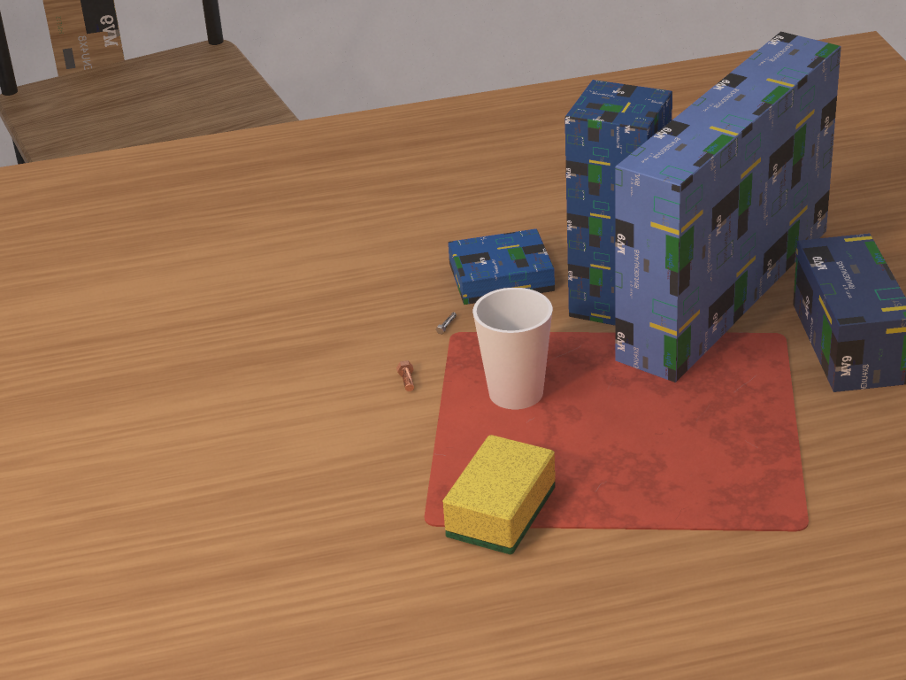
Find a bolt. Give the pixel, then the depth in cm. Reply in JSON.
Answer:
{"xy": [406, 374], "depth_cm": 151.9}

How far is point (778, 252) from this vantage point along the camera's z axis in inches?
62.91

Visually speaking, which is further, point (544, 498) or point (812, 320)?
point (812, 320)

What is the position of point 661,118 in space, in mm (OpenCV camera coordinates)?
(175, -186, 1483)

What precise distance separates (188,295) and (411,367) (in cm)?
25.5

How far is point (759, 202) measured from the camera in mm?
1527

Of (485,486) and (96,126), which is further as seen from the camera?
(96,126)

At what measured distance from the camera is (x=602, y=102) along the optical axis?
149.0 cm

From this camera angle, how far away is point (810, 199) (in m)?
1.621

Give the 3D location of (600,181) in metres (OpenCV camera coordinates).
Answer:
(0.125, -0.134, 1.497)

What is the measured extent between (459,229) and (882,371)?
1.481 ft

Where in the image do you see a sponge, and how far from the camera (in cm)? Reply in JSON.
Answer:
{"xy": [499, 494], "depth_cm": 133.8}

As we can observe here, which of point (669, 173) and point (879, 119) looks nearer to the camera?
point (669, 173)

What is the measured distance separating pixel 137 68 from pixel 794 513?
6.747ft

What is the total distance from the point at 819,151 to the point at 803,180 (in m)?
0.033

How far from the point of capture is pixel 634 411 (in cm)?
147.3

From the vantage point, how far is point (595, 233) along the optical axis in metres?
1.528

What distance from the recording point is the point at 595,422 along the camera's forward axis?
1463 millimetres

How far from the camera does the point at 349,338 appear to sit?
158.3 cm
